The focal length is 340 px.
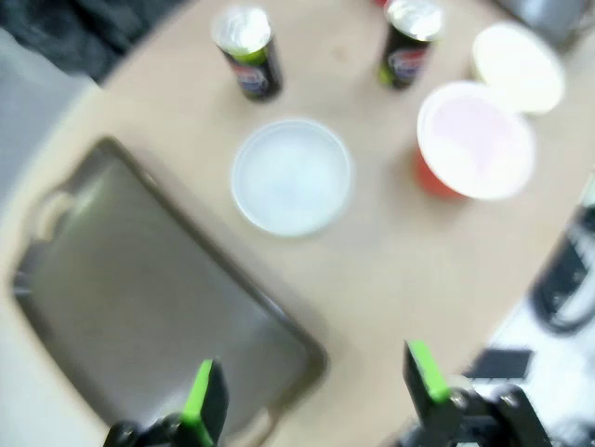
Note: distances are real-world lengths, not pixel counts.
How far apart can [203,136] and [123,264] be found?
0.166m

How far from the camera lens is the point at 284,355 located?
1.090 feet

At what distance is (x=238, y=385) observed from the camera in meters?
0.329

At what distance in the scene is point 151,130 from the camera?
349mm

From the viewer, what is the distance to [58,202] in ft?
1.118

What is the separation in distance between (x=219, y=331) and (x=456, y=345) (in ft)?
0.857

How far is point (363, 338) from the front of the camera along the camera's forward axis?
0.339 meters

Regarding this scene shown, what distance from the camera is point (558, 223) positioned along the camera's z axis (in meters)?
0.334

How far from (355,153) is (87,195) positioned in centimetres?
30.9

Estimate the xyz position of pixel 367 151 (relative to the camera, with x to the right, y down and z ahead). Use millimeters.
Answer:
(85, -87, 357)

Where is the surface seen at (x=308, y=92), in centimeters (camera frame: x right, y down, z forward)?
(2.1, -15.7, 36.2)

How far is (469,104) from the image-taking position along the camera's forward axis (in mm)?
216

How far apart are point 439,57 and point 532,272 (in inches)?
11.50

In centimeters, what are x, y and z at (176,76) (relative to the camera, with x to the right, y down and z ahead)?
(-13.3, -17.9, 35.1)

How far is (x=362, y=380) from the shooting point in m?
0.336

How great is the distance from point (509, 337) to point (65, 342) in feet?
2.031

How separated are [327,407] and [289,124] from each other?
310 millimetres

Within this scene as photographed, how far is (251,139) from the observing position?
347 millimetres
